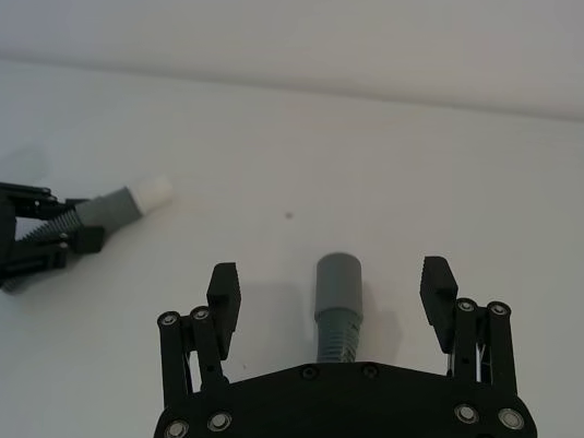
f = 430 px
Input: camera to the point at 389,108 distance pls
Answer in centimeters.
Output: The z-distance from the camera to the point at 389,108 is 36.8 centimeters.
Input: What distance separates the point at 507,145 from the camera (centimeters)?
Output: The point at 507,145 appears at a camera distance of 32.2 centimeters.
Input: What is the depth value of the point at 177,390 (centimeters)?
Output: The point at 177,390 has a depth from the camera of 12.6 centimeters.
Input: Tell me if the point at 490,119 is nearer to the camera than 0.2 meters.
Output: no
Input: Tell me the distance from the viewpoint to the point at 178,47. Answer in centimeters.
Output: In camera coordinates, the point at 178,47 has a depth of 43.9 centimeters.
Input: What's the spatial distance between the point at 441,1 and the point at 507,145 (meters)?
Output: Measured point to point, the point at 441,1 and the point at 507,145 are 0.126 meters apart.
